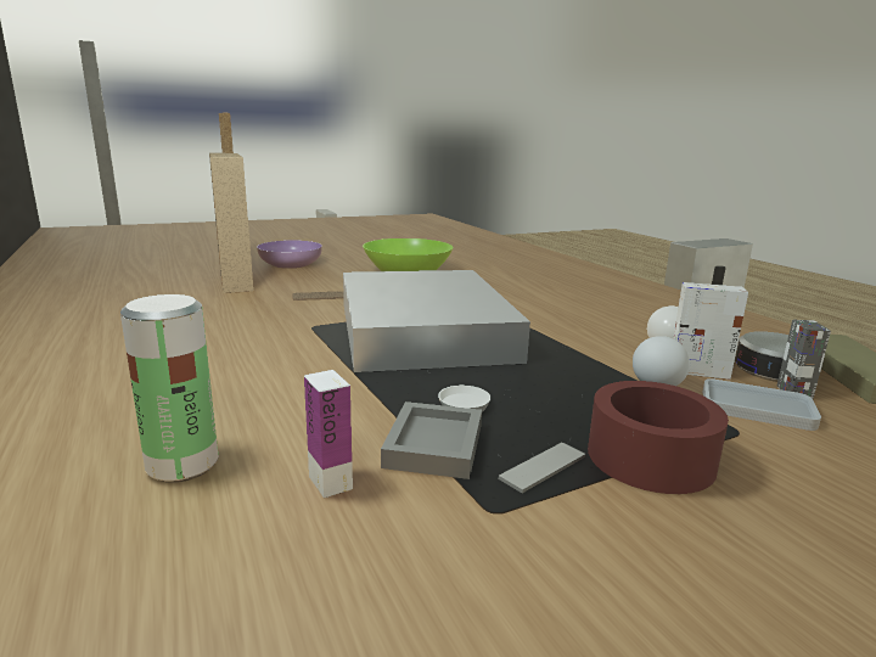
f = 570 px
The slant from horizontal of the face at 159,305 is 1°.
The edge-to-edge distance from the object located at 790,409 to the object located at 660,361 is 2.1 cm.
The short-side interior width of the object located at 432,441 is 5.3 cm.
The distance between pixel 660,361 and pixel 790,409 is 13.4 cm.
